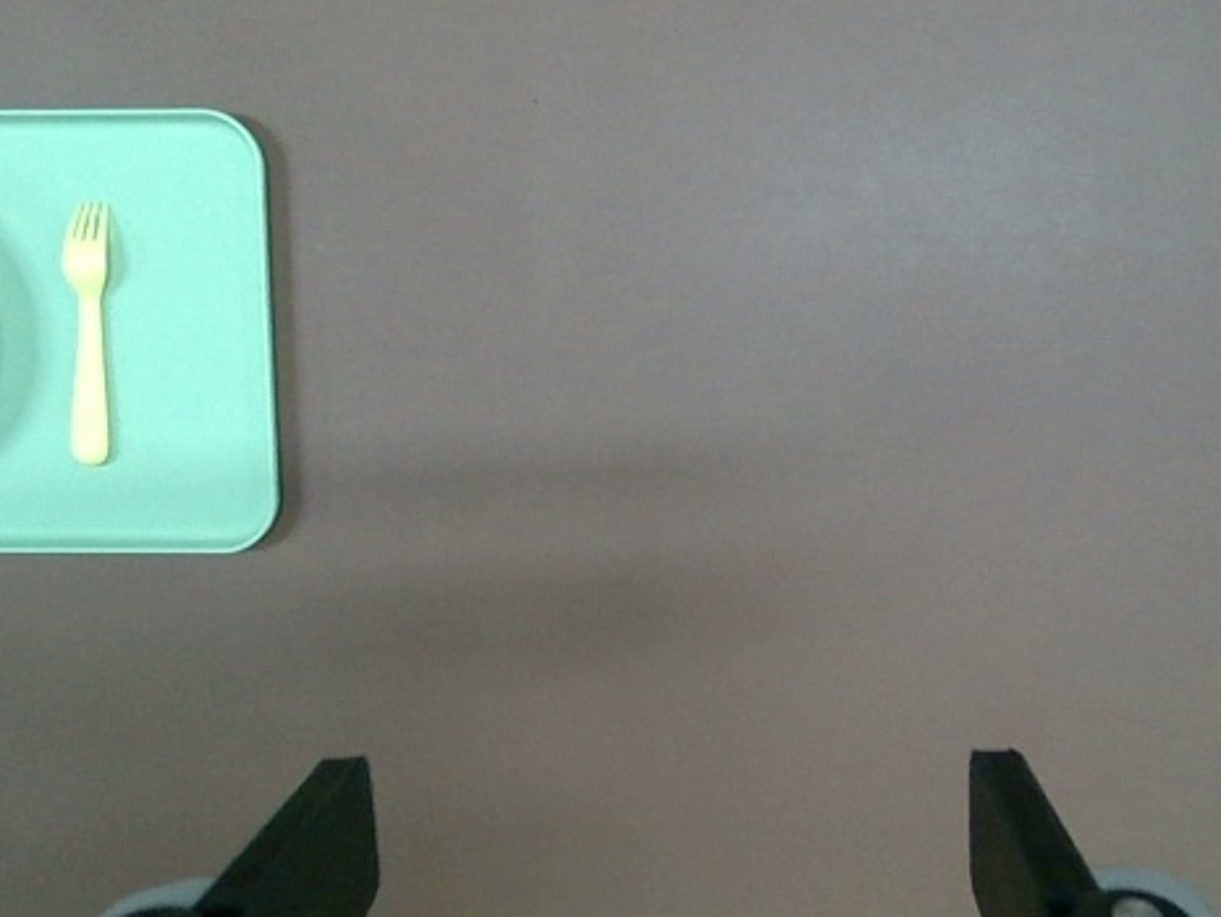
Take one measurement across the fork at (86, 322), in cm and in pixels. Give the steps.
Real span ≈ 15.7 cm
Edge pixels: (86, 203), (86, 462)
Span in the image = 462 − 203 = 259 px
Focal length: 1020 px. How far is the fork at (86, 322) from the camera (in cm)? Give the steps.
Depth = focal length × real span / span in the image = 1020 × 15.7 / 259 = 61.8 cm
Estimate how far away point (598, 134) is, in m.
0.596
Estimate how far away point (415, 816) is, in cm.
64.0
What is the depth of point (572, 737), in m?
0.633
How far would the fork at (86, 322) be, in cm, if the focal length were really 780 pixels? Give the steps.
Depth = focal length × real span / span in the image = 780 × 15.7 / 259 = 47.3 cm
